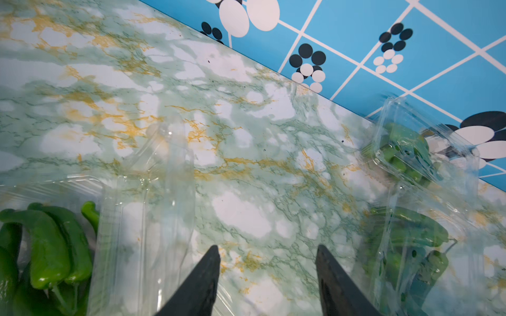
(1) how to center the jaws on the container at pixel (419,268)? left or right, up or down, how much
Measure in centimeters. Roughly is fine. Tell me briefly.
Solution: I'd say 20cm right and 14cm down.
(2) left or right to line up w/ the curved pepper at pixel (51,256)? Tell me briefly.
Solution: Looks like left.
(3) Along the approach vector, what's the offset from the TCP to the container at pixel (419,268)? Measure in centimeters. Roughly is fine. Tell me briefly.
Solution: 8cm from the fingertips.
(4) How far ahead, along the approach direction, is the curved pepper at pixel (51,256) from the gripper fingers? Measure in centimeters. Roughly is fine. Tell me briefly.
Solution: Something like 4cm.
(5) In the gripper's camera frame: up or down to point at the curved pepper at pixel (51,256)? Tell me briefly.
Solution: Head down to aim at the curved pepper at pixel (51,256).
